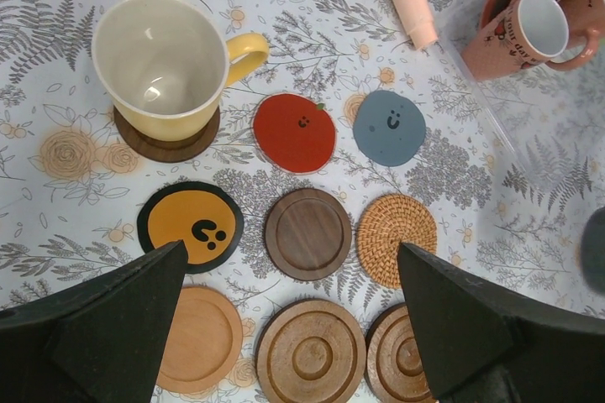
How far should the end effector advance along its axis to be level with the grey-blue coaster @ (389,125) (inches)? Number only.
9.4
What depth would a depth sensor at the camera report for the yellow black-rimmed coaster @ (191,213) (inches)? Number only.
12.7
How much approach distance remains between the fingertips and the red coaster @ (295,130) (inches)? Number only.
8.1
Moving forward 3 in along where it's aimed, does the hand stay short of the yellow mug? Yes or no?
Yes.
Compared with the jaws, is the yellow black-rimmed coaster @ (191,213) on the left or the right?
left
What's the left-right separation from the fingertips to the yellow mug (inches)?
left by 4.1
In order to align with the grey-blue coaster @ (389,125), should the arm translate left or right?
right
